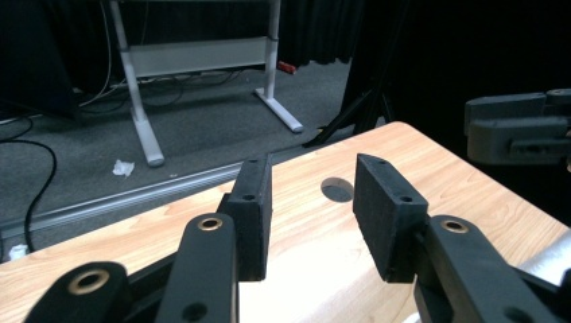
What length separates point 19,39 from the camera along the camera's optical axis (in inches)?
42.64

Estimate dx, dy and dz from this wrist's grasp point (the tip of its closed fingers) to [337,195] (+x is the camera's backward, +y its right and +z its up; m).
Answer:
(-0.313, 0.065, -0.042)

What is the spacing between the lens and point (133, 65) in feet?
4.421

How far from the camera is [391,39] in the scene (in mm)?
1280

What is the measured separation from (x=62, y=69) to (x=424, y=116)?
4.994 ft

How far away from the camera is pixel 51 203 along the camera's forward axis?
1.075 metres

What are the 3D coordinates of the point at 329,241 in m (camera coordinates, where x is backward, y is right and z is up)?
(-0.352, 0.052, -0.096)

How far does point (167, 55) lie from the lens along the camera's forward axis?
1.406 metres

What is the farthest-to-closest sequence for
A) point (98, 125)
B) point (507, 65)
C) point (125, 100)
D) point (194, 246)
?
point (125, 100), point (98, 125), point (507, 65), point (194, 246)

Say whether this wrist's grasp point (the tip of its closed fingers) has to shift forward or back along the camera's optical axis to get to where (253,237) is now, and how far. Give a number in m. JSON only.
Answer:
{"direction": "back", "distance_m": 0.036}

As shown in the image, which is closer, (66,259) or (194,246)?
(194,246)

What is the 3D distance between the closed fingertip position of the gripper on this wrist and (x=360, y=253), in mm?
263

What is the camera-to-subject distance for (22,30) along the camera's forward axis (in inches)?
41.39

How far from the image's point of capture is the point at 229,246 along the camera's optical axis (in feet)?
0.199

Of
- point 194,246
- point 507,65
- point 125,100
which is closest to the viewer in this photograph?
point 194,246

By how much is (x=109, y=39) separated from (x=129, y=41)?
11.5cm

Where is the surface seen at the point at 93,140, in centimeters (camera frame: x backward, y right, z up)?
(-136.8, -90.6, 10.0)

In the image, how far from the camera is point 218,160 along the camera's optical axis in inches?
53.78

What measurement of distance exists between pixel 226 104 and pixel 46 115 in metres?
0.862

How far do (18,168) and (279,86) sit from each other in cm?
146.4

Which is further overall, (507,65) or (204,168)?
(204,168)

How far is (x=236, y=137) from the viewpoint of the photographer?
59.62 inches

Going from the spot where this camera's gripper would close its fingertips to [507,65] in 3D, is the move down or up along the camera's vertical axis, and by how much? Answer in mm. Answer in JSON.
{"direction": "up", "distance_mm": 350}

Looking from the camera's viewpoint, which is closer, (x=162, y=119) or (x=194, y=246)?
(x=194, y=246)

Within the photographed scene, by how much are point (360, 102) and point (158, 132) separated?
40.35 inches

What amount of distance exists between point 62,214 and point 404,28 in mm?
1539

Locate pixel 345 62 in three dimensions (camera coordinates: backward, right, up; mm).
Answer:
(-2548, 520, 867)
